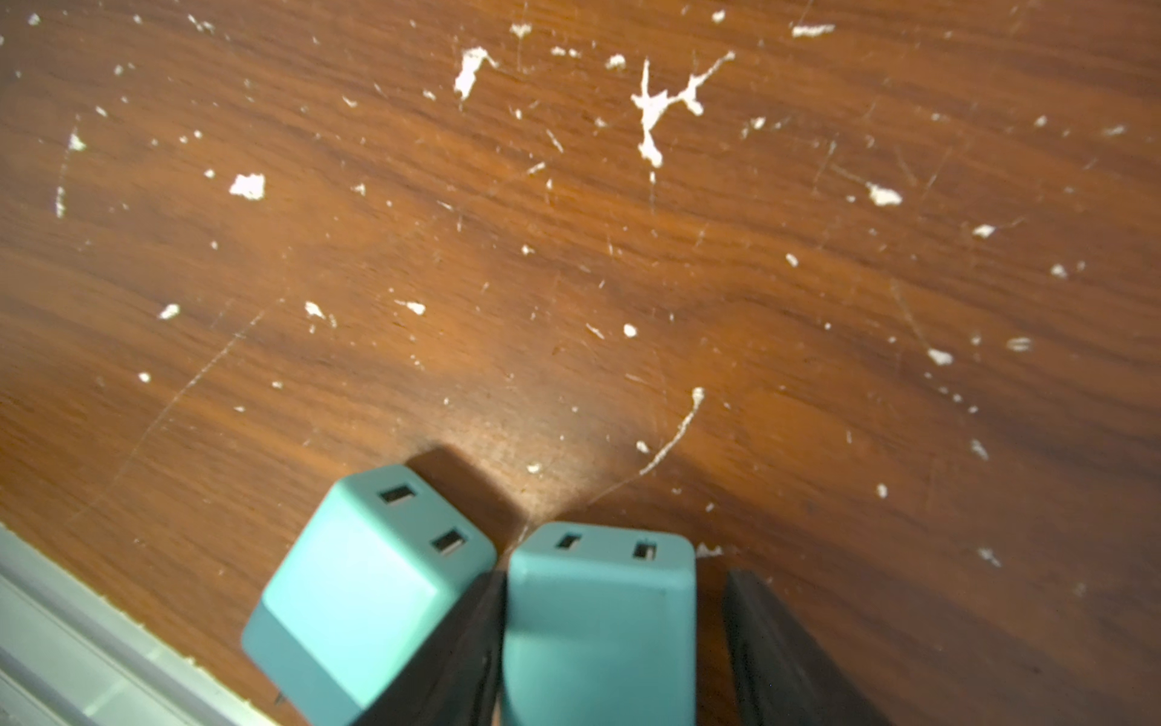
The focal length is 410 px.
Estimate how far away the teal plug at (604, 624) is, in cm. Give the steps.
True size ~ 3.8 cm
Opposite edges: (507, 624), (695, 624)
Size in pixels = 695 - 507 = 188 px
Depth = focal length * true size / size in pixels = 410 * 3.8 / 188 = 8.3 cm
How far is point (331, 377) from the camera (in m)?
0.128
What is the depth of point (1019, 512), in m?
0.092
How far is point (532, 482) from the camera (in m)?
0.113
